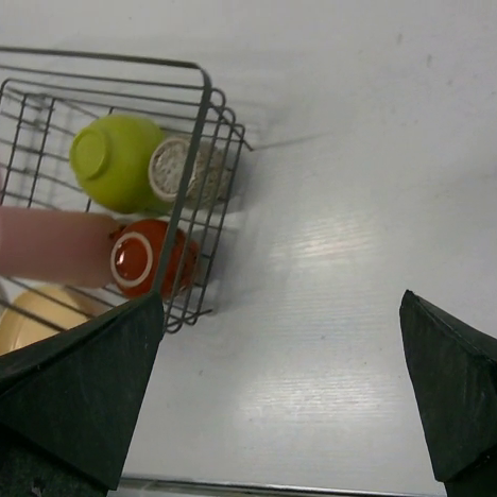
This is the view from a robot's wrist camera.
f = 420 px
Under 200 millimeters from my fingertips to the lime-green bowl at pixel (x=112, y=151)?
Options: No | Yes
No
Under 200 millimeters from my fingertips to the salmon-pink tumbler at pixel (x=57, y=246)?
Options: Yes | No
No
